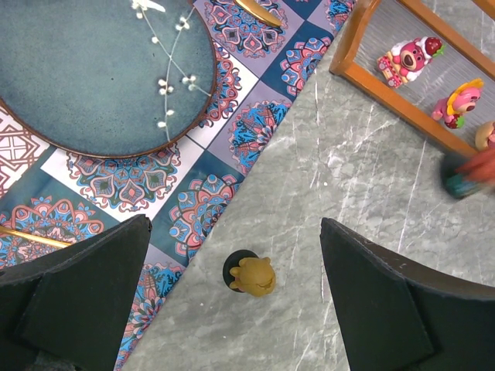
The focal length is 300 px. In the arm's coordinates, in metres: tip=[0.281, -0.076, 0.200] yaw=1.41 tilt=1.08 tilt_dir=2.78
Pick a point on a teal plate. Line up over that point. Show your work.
Teal plate: pixel (85, 63)
Going straight down, the gripper lands at: (182, 231)
Gap right in the picture: about -0.106 m
Gap up in the picture: about 0.165 m
Picture right, in the arm's axes = (cos(yaw), sin(yaw)) = (cos(1.41), sin(1.41)) = (0.160, 0.987)
Picture up, in the arm's axes = (-sin(yaw), cos(yaw)) = (-0.987, 0.160)
Move = gap right * picture right + gap up * picture up = -0.106 * (0.160, 0.987) + 0.165 * (-0.987, 0.160) = (-0.180, -0.078) m
Goal = tip + move = (0.281, -0.076) + (-0.180, -0.078) = (0.101, -0.154) m
Distance to move = sqrt((-0.180)^2 + (-0.078)^2) = 0.196 m
Lined up before moving (within 0.02 m)? 0.196 >= 0.02, so no
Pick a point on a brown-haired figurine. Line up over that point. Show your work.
Brown-haired figurine: pixel (248, 273)
Going straight down, the gripper lands at: (182, 231)
Gap right in the picture: about 0.060 m
Gap up in the picture: about -0.041 m
Picture right, in the arm's axes = (cos(yaw), sin(yaw)) = (cos(1.41), sin(1.41)) = (0.160, 0.987)
Picture up, in the arm's axes = (-sin(yaw), cos(yaw)) = (-0.987, 0.160)
Move = gap right * picture right + gap up * picture up = 0.060 * (0.160, 0.987) + (-0.041) * (-0.987, 0.160) = (0.050, 0.053) m
Goal = tip + move = (0.281, -0.076) + (0.050, 0.053) = (0.331, -0.023) m
Distance to move = sqrt(0.050^2 + 0.053^2) = 0.073 m
Lined up before moving (within 0.02 m)? 0.073 >= 0.02, so no
